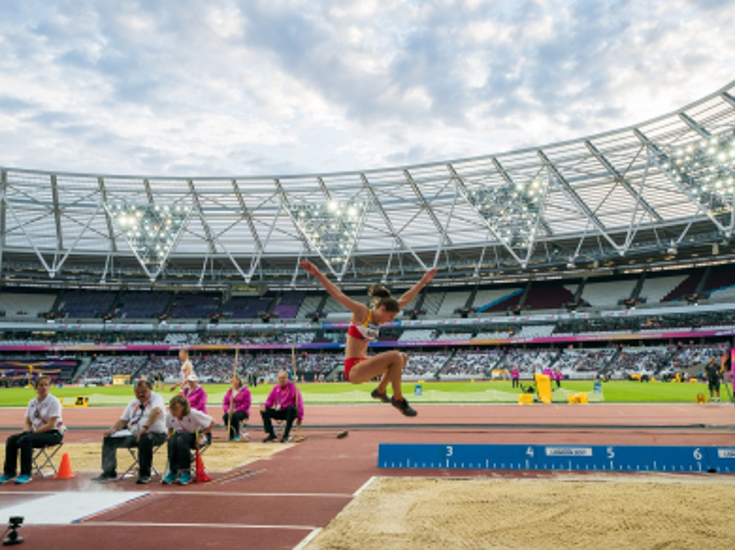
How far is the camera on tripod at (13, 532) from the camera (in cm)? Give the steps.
Edge pixels: (13, 516), (13, 544)
True size ≈ 29.5 cm
Size in pixels = 544 − 516 = 28 px
Focal length ≈ 500 px
Depth = focal length × true size ÷ size in pixels = 500 × 29.5 ÷ 28 = 526.8 cm
